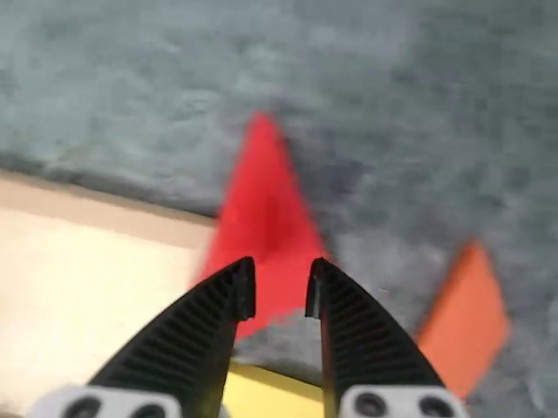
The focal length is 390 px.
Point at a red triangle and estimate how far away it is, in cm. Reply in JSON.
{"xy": [264, 224], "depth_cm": 14.2}
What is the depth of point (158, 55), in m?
0.129
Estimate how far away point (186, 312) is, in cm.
9.8
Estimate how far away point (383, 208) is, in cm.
14.2
